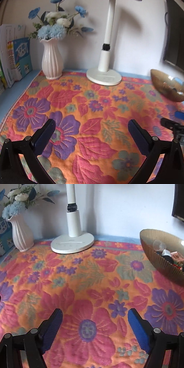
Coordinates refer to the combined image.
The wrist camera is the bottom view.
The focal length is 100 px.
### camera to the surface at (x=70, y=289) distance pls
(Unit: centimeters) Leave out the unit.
21

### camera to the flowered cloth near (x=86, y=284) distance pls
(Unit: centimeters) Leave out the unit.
21

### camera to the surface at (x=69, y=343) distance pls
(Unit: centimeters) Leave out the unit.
13

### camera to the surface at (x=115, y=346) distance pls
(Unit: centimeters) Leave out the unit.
12

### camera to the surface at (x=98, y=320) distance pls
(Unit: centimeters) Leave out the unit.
16

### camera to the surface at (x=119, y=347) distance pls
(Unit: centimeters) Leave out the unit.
12

